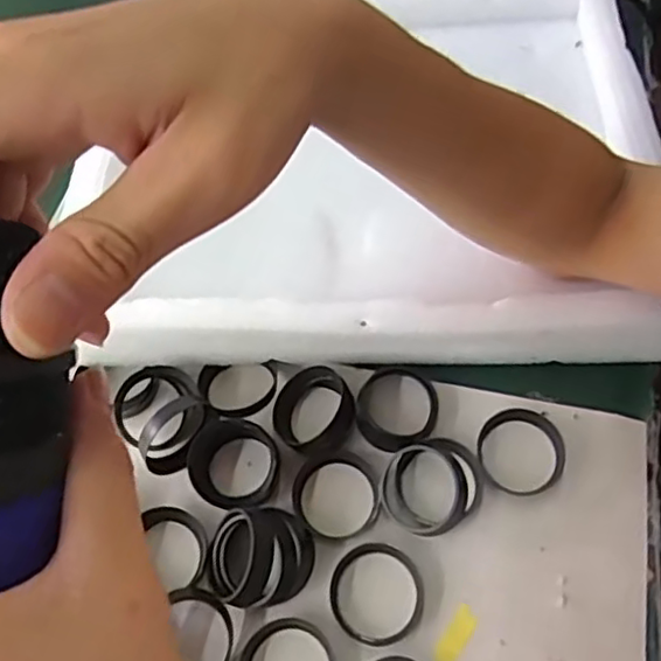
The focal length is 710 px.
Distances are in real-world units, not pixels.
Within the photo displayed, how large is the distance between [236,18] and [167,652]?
0.147m

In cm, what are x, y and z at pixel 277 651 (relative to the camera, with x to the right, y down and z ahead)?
(-2.4, 14.8, 35.0)

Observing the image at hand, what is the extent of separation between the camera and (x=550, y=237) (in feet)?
1.104

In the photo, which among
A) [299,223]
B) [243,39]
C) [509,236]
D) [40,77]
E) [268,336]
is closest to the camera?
[40,77]

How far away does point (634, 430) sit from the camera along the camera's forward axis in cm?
38.0

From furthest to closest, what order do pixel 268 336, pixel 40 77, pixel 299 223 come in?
1. pixel 299 223
2. pixel 268 336
3. pixel 40 77

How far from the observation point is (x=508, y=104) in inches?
11.80

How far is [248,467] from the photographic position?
1.282 ft

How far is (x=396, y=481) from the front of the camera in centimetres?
37.2

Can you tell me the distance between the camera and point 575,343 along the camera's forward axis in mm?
379

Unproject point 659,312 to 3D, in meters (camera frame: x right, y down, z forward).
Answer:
(0.170, -0.010, 0.363)

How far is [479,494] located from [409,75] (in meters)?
0.223

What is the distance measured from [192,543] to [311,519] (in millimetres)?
61

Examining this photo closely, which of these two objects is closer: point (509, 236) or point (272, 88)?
point (272, 88)

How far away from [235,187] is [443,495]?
0.252 metres

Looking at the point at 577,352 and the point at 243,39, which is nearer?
the point at 243,39

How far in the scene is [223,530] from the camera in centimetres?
35.7

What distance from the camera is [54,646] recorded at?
0.479ft

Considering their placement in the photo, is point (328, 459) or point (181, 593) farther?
point (328, 459)

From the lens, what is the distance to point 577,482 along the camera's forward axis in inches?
14.59

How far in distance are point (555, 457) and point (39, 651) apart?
0.943 ft

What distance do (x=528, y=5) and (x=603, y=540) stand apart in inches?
14.20

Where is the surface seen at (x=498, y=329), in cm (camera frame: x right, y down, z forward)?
(8.7, -0.1, 36.6)
